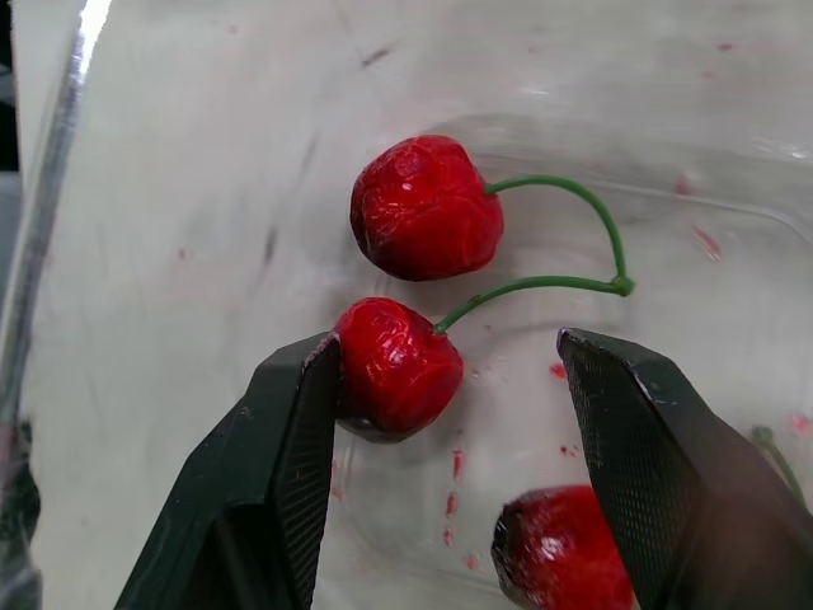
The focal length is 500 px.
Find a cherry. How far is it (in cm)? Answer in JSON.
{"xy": [396, 366], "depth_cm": 10.0}
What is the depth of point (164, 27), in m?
0.136
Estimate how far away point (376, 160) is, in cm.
10.8
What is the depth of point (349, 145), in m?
0.126
